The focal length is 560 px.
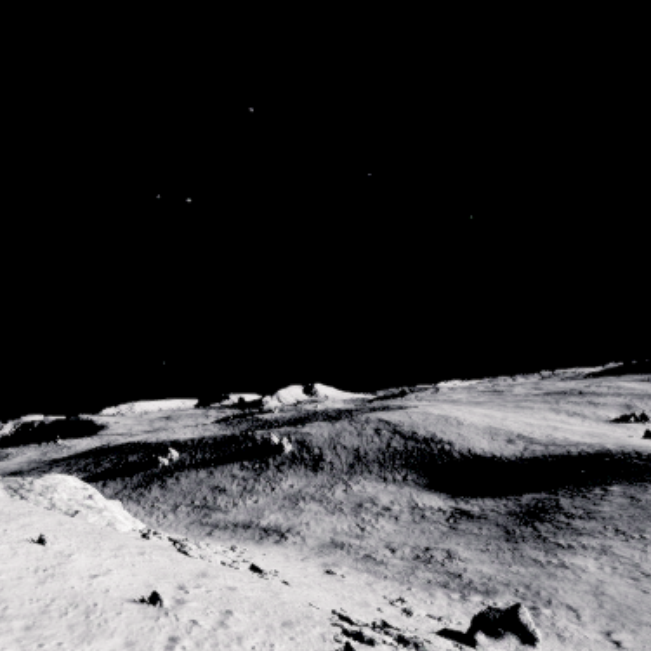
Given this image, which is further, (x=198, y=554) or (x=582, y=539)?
(x=582, y=539)

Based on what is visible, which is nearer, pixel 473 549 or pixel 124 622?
pixel 124 622

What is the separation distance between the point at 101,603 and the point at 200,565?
34.5 feet

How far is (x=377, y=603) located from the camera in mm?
31473

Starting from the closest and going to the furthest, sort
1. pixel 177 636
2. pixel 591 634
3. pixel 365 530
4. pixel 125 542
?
pixel 177 636 < pixel 125 542 < pixel 591 634 < pixel 365 530

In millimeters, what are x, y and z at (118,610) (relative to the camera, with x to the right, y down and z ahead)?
(-6624, 9202, 16541)

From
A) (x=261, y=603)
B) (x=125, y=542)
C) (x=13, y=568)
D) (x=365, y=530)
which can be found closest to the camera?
(x=13, y=568)

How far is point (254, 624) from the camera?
18.2m

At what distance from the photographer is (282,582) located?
2966 centimetres

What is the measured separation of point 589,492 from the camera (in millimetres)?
66034

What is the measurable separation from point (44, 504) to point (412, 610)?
22.3 meters

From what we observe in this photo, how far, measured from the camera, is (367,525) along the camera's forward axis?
64620 millimetres

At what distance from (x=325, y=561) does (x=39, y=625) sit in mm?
37232

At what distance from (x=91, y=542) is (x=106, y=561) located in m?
3.26

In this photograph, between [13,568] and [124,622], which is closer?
[124,622]

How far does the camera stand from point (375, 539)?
58.5 metres

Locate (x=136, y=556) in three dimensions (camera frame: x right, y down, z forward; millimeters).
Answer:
(-8816, 10871, 24269)

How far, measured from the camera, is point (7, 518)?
25.5 meters

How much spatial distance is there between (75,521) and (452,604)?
2313 centimetres

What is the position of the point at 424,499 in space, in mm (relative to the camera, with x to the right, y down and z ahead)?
(13504, 24984, 76983)

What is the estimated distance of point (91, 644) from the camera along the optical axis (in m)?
13.8

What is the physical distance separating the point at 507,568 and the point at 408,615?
17350 millimetres

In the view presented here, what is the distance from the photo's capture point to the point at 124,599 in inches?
697
